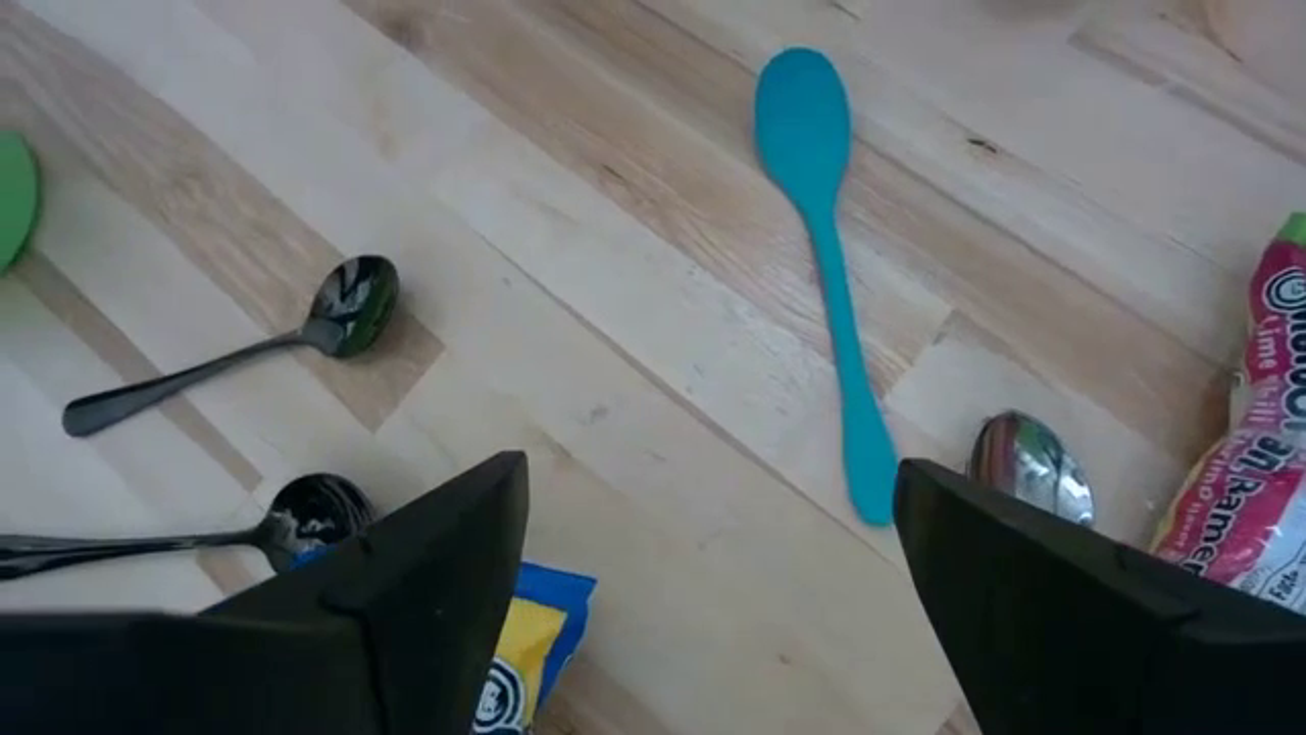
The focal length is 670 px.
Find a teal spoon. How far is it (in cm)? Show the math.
Pixel: (805, 121)
Edge pixels: (792, 49), (854, 504)
Size in the image = sqrt((854 - 792)^2 + (504 - 49)^2) = 459 px
True size ≈ 16.9 cm
Distance = focal length * true size / size in the image = 670 * 16.9 / 459 = 24.7 cm
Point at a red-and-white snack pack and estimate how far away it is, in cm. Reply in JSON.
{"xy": [1231, 533], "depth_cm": 18.7}
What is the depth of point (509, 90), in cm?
28.6
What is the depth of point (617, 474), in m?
0.250
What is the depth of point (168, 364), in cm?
28.7
